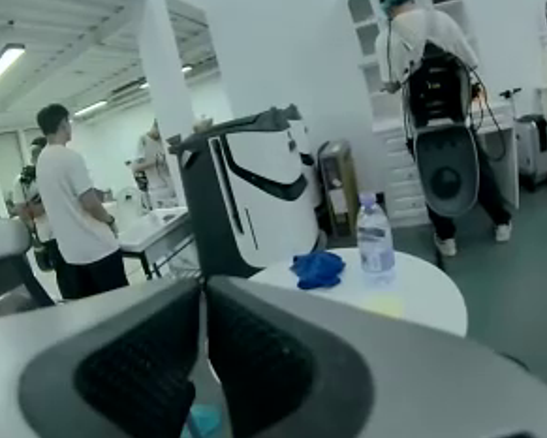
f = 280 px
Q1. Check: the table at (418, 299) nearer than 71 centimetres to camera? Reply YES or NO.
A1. YES

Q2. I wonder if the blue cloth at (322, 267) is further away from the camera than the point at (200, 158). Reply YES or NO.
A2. NO

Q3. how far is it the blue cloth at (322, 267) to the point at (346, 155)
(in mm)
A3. about 1709 millimetres

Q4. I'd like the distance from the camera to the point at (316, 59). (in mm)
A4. about 2218 millimetres

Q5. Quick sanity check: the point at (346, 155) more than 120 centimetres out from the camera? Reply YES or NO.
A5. YES

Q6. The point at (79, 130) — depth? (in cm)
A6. about 501.7 centimetres

